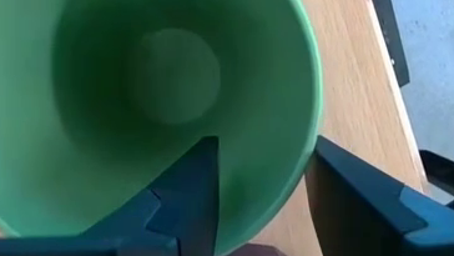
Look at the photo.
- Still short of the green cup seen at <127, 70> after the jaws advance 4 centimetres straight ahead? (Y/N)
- Y.
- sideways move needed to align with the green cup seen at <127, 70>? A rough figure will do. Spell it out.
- Left by six centimetres.
